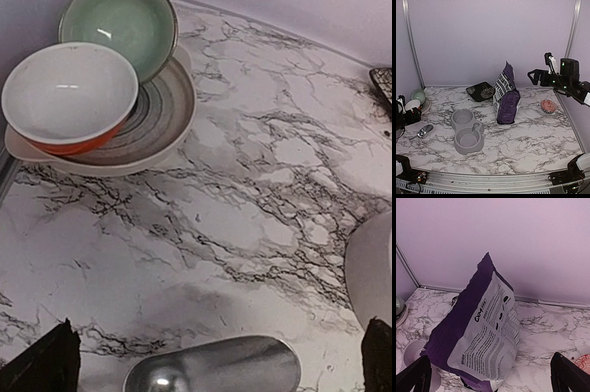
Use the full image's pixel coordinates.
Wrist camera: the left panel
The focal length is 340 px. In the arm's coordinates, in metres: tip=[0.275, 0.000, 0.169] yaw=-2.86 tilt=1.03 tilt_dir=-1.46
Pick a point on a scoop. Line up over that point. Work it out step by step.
Scoop: pixel (216, 372)
Spot straight below the gripper: (169, 356)
Error right in the picture ≈ 0.031 m
Error up in the picture ≈ -0.010 m
Picture right, in the arm's axes = (cos(yaw), sin(yaw)) = (cos(-2.86), sin(-2.86)) = (-0.961, -0.278)
Picture up, in the arm's axes = (-sin(yaw), cos(yaw)) = (0.278, -0.961)
Move = error right × picture right + error up × picture up = 0.031 × (-0.961, -0.278) + (-0.010) × (0.278, -0.961) = (-0.033, 0.001) m
New position = tip + move = (0.275, 0.000) + (-0.033, 0.001) = (0.242, 0.001) m
Distance to move = √((-0.033)² + 0.001²) = 0.033 m
Already lined up (within 0.02 m)? 0.033 ≥ 0.02, so no
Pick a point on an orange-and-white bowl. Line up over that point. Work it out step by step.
Orange-and-white bowl: pixel (71, 93)
Spot straight below the gripper: (169, 356)
Error right in the picture ≈ -0.104 m
Error up in the picture ≈ 0.210 m
Picture right, in the arm's axes = (cos(yaw), sin(yaw)) = (cos(-2.86), sin(-2.86)) = (-0.961, -0.278)
Picture up, in the arm's axes = (-sin(yaw), cos(yaw)) = (0.278, -0.961)
Move = error right × picture right + error up × picture up = -0.104 × (-0.961, -0.278) + 0.210 × (0.278, -0.961) = (0.158, -0.173) m
New position = tip + move = (0.275, 0.000) + (0.158, -0.173) = (0.433, -0.173) m
Distance to move = √(0.158² + (-0.173)²) = 0.234 m
Already lined up (within 0.02 m)? 0.234 ≥ 0.02, so no
